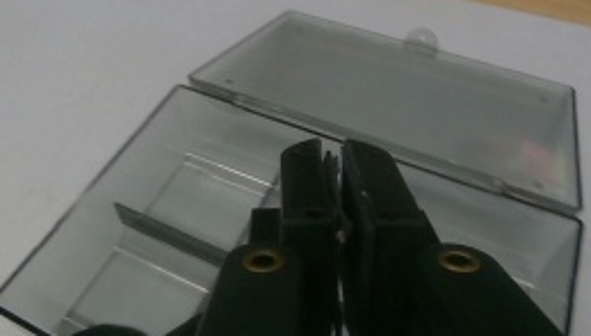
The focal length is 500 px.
**Question:** Distance of the box at x=144, y=227 from camera < 4 inches?
**Answer:** no

**Question:** Is the spot at pixel x=176, y=172 more than 6 inches from where the picture was taken?
**Answer:** yes

**Question:** Check: the spot at pixel x=46, y=177 nearer than 5.5 inches to camera?
**Answer:** no

**Question:** Which one is more distant from the lens: the spot at pixel x=432, y=254 or the spot at pixel x=243, y=1?
**Answer:** spot at pixel x=243, y=1

**Question:** Q: distance between the box at x=144, y=227 and the spot at pixel x=243, y=1? I need it in inches. Roughly is fine.
**Answer:** 8

**Question:** Roughly how far is the spot at pixel x=176, y=172 from the spot at pixel x=432, y=254 in the actual scene? I need it in inches. Roughly is fine.
**Answer:** 8

**Question:** What's the depth of the spot at pixel x=138, y=62 in this frame? I need it in inches. Roughly is fine.
**Answer:** 12

**Question:** Determine whether the spot at pixel x=35, y=56 is located at a distance greater than 6 inches from the camera.
**Answer:** yes

